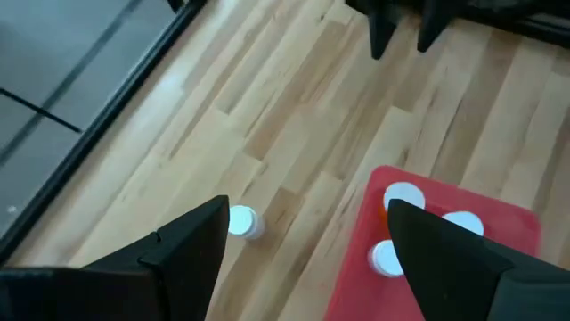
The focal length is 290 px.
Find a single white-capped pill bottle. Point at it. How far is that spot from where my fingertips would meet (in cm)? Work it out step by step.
Where the fingertips would meet: pixel (314, 213), depth ≈ 11.0 cm
Single white-capped pill bottle: pixel (242, 221), depth ≈ 34.8 cm
Forward = object depth − fingertip depth = 34.8 − 11.0 = 23.8 cm
Right of the fingertips ≈ -6.4 cm
Down from the fingertips ≈ 5.1 cm
Straight-line distance = √(forward² + right² + down²) = √(23.8² + (-6.4)² + 5.1²) = 25.2 cm
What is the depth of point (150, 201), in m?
0.45
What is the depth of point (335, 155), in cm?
43.4
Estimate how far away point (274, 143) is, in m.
0.45
